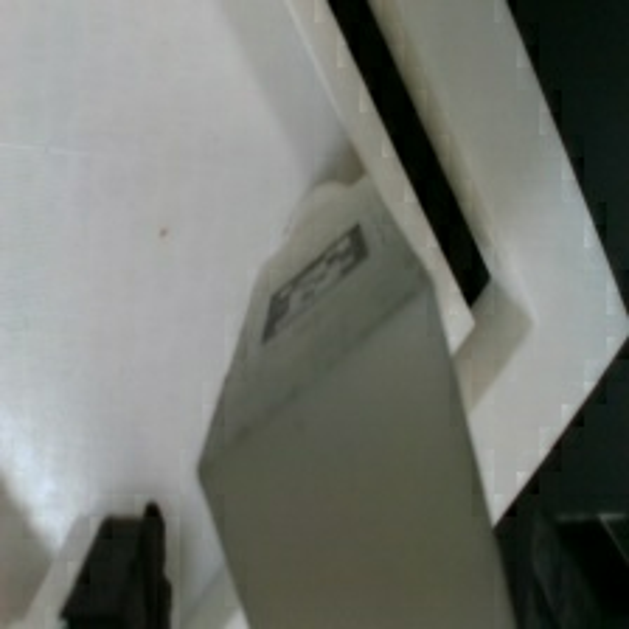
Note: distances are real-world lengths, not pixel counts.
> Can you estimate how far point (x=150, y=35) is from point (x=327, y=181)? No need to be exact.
My estimate is 0.06 m.
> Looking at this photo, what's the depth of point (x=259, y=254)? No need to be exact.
Its depth is about 0.14 m.
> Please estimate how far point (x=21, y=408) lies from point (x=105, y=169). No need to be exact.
Approximately 0.05 m.
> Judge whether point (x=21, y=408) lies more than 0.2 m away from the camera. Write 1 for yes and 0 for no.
0
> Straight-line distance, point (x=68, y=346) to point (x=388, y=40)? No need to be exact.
About 0.11 m apart.
